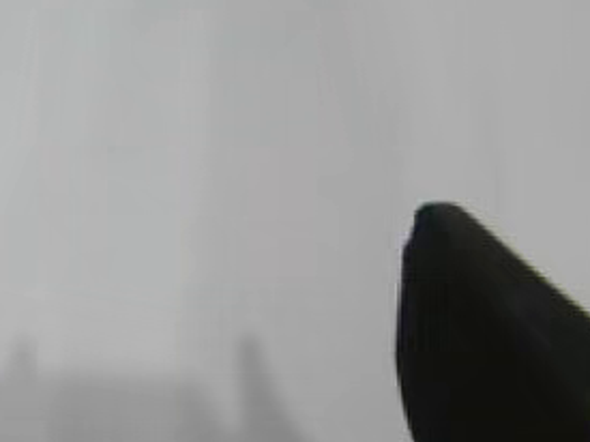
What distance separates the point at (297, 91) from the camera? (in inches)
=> 13.5
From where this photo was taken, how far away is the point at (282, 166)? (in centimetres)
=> 32.8
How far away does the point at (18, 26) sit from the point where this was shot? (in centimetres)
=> 34.0
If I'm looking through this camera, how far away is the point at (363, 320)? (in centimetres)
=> 30.8
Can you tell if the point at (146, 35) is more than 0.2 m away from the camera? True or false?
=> true
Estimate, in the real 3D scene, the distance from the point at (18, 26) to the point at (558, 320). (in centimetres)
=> 27.7
